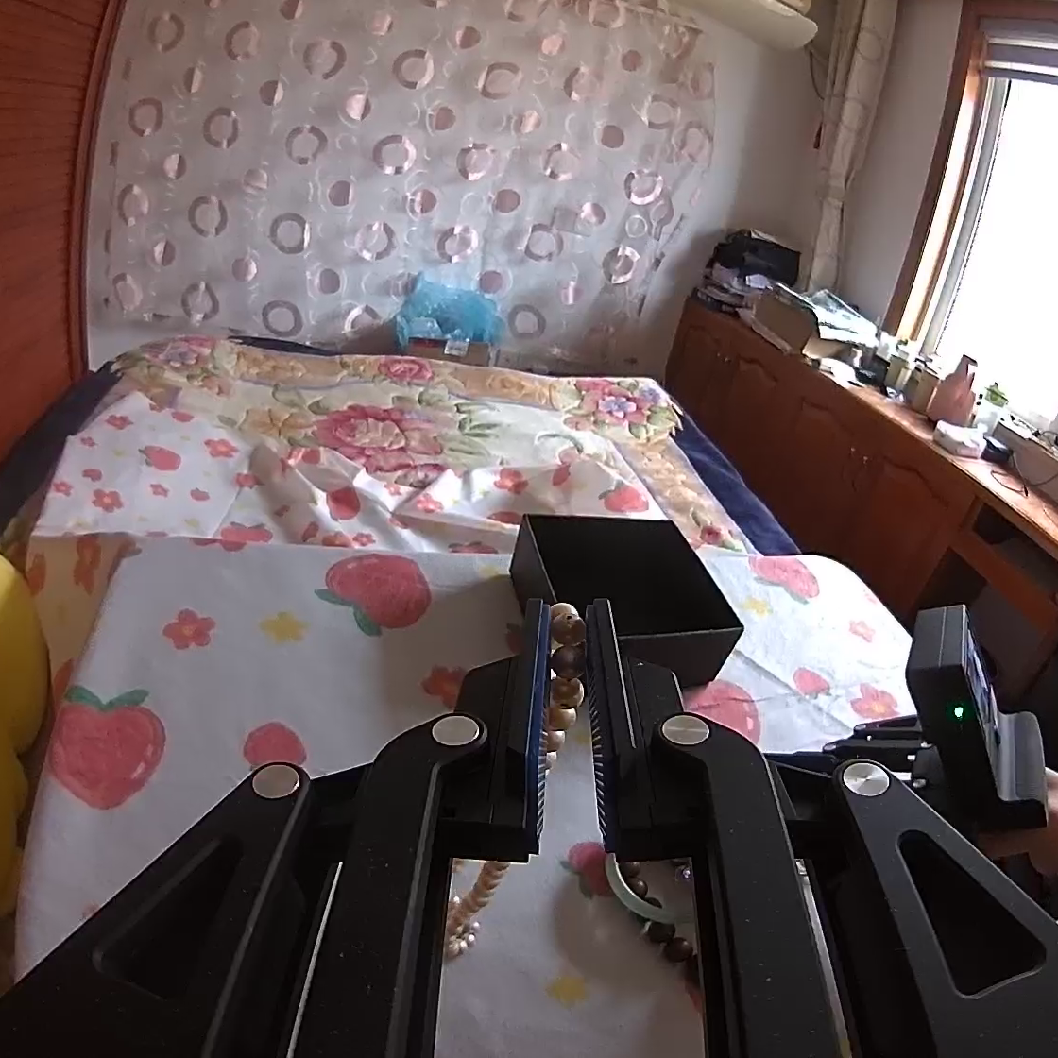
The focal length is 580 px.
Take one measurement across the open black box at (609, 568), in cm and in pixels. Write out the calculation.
Actual size ≈ 17.4 cm
Endpoints: (524, 523), (739, 637)
Apparent size = √((739 − 524)² + (637 − 523)²) = 243 px
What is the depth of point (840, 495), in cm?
161.1
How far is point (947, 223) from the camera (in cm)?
165.1
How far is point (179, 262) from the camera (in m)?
1.631
